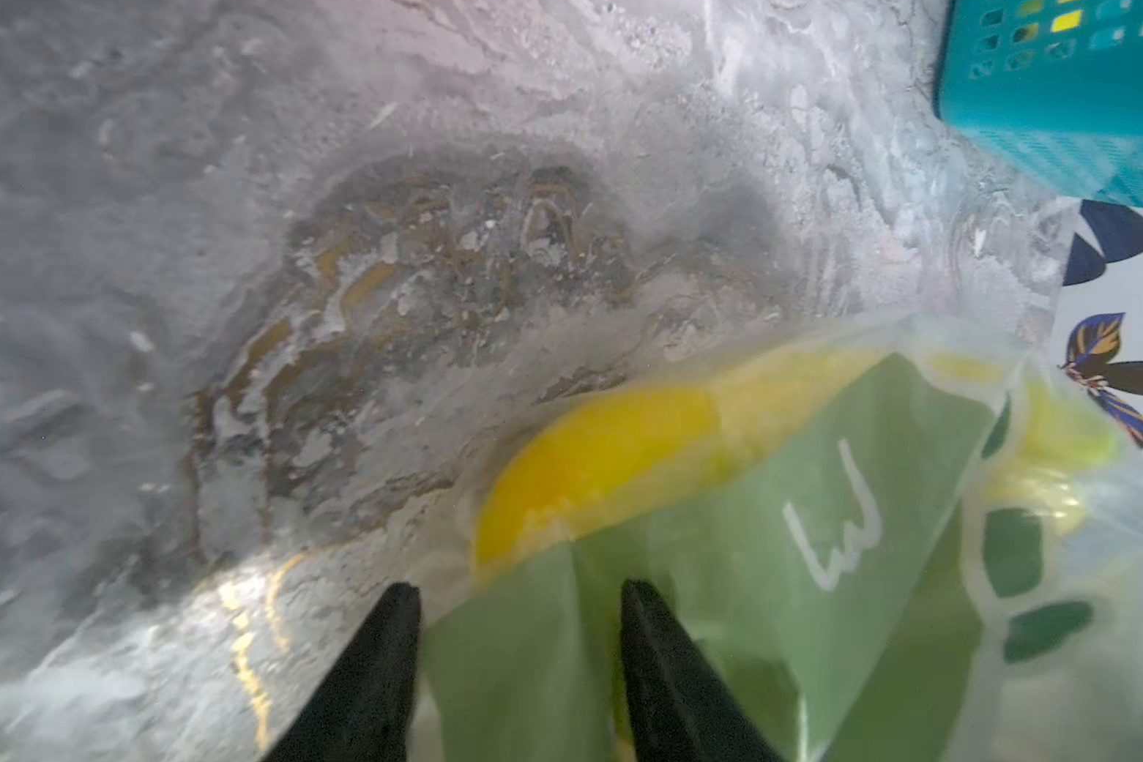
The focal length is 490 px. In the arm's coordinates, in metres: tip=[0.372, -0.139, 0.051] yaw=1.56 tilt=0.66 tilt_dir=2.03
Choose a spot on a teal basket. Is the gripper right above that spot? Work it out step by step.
Teal basket: at (1088, 76)
Spot straight below the gripper: (525, 613)
Gap right in the picture ≈ 0.263 m
Gap up in the picture ≈ 0.126 m
Picture right, in the arm's axes = (cos(yaw), sin(yaw)) = (cos(1.56), sin(1.56)) = (0.011, 1.000)
Picture up, in the arm's axes = (-sin(yaw), cos(yaw)) = (-1.000, 0.011)
Move = gap right · picture right + gap up · picture up = 0.263 · (0.011, 1.000) + 0.126 · (-1.000, 0.011) = (-0.123, 0.264) m
Goal = tip + move = (0.372, -0.139) + (-0.123, 0.264) = (0.249, 0.125) m
Length of the move = √((-0.123)² + 0.264²) = 0.291 m
Lined up (within 0.02 m)? 0.291 ≥ 0.02, so no
